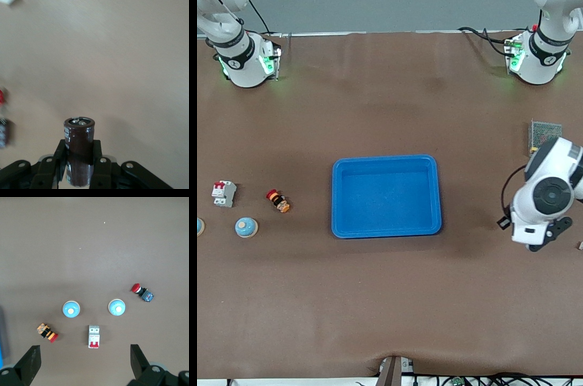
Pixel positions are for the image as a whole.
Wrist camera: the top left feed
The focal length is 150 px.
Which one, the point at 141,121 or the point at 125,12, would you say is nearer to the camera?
the point at 125,12

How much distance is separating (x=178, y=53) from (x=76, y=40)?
0.139 metres

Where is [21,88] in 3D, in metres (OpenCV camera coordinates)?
(-0.127, -0.011, 0.259)

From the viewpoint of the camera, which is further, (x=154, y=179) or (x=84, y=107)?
(x=84, y=107)

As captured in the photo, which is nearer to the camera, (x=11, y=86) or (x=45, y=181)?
(x=45, y=181)

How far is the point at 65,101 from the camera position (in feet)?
0.813

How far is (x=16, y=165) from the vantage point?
106 millimetres

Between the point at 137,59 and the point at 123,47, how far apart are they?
0.025 meters

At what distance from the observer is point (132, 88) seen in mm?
222

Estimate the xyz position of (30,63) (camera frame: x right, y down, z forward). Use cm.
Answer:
(-10.4, -5.0, 24.6)

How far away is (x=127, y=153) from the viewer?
0.246m

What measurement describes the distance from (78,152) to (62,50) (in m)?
0.155

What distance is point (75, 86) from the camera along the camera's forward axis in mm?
239

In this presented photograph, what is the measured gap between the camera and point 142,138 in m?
0.235

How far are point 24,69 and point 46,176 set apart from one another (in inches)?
8.08

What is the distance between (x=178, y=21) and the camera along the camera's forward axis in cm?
19.3

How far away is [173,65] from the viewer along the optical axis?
0.205 m

